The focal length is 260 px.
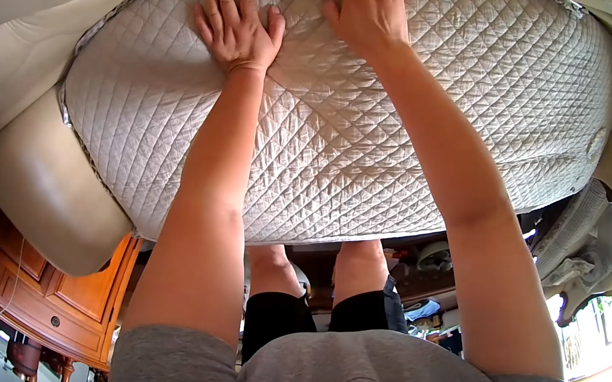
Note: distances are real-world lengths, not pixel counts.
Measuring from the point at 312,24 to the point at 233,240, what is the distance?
0.983 ft

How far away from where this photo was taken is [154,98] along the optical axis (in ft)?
1.136

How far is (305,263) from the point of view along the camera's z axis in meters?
1.368

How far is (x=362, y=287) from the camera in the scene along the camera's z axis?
0.593 m

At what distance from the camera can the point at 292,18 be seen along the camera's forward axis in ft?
0.996

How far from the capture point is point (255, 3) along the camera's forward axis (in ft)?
0.919

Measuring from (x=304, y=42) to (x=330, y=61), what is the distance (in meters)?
0.048

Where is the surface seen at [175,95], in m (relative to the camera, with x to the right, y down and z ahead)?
(-0.208, -0.150, 0.352)

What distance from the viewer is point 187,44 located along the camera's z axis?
306mm

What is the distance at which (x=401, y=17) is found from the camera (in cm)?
25.1

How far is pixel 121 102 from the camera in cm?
33.9

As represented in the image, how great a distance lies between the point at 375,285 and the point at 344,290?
0.080 meters

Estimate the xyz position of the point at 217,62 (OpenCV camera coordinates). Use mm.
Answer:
(-138, -199, 346)

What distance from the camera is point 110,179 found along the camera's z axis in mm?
457

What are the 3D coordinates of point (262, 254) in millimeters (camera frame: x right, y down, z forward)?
(-131, 194, 756)

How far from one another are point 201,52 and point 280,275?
1.933ft

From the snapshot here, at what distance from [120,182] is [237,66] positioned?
14.54 inches

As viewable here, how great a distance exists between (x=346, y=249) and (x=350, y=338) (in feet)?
1.461

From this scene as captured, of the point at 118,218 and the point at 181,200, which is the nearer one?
the point at 181,200
